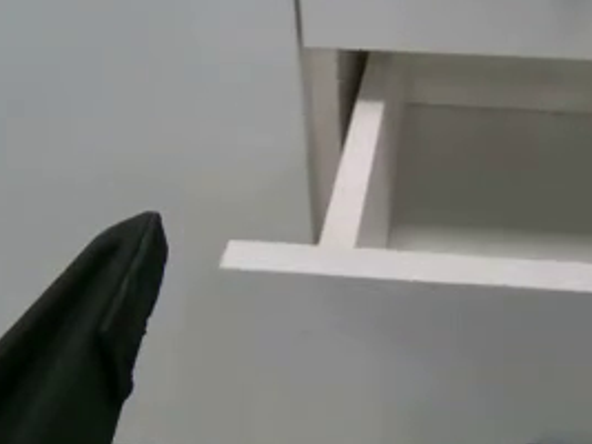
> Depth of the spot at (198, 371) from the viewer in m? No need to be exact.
0.63m.
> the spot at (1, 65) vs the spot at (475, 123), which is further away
The spot at (475, 123).
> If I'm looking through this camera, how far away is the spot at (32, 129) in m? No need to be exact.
0.51m.
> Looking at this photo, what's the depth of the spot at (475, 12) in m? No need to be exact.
0.41m.
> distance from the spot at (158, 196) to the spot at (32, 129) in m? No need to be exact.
0.09m.
